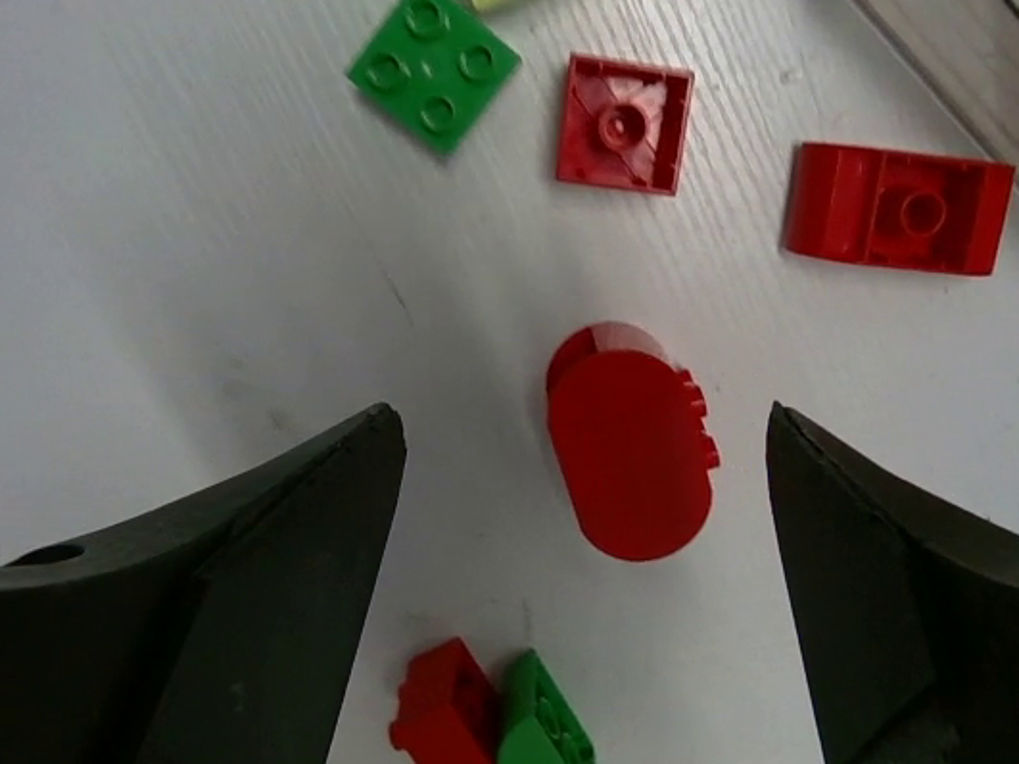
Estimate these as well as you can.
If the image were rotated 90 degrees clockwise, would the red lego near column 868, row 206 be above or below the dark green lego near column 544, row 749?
below
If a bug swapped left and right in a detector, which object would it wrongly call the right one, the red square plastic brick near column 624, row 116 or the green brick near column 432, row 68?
the green brick
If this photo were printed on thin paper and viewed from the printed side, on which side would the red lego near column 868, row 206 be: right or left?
right
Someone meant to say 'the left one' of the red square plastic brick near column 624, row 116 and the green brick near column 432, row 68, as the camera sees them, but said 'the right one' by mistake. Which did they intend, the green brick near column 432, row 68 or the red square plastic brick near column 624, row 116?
the green brick
